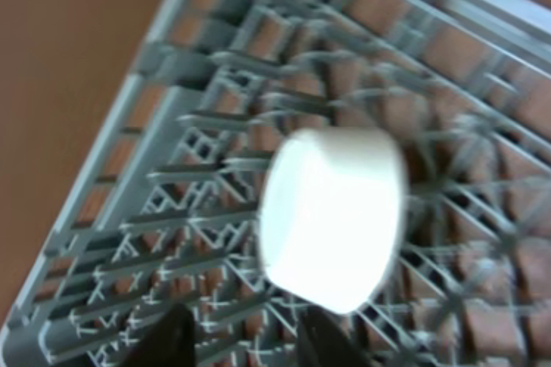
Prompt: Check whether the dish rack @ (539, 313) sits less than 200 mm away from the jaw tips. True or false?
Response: false

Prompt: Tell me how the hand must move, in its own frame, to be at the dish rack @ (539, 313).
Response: right 184 mm / down 142 mm / forward 158 mm

